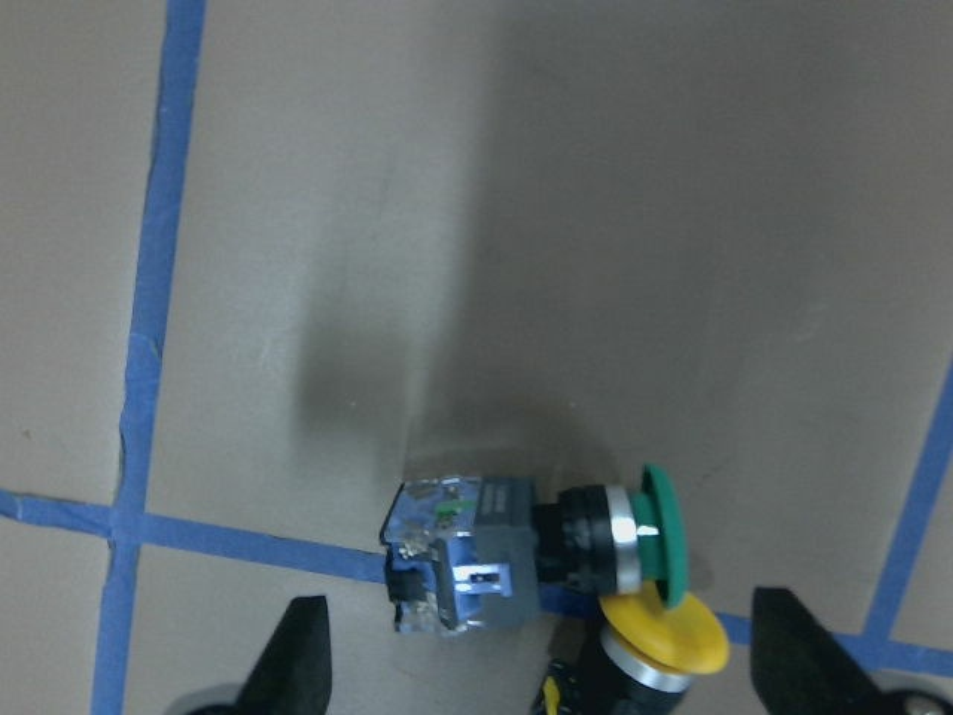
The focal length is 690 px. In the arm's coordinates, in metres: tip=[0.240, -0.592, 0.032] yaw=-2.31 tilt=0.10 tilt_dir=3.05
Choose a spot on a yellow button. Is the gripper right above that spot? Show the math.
Yellow button: at (687, 639)
Going straight down, the gripper lands at: (525, 570)
Gap right in the picture ~ 0.046 m
Gap up in the picture ~ -0.028 m
Picture right, in the arm's axes = (cos(yaw), sin(yaw)) = (cos(-2.31), sin(-2.31)) = (-0.674, -0.739)
Picture up, in the arm's axes = (-sin(yaw), cos(yaw)) = (0.739, -0.674)
Move = gap right * picture right + gap up * picture up = 0.046 * (-0.674, -0.739) + (-0.028) * (0.739, -0.674) = (-0.052, -0.015) m
New position = tip + move = (0.240, -0.592) + (-0.052, -0.015) = (0.188, -0.607) m
Length of the move = sqrt((-0.052)**2 + (-0.015)**2) = 0.054 m
Lined up (within 0.02 m)? 0.054 >= 0.02, so no
